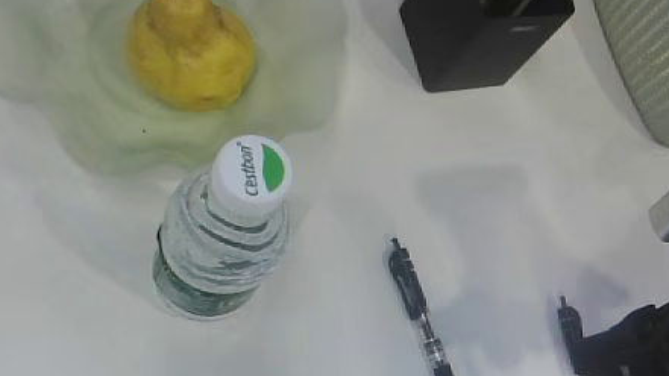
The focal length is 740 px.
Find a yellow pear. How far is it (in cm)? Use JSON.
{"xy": [190, 47], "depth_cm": 43.5}
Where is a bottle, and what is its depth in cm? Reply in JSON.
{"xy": [223, 235], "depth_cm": 33.2}
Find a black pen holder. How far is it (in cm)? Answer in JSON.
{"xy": [466, 47], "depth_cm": 51.3}
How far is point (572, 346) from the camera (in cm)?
55.0
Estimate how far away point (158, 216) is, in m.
0.463
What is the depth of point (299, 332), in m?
0.478
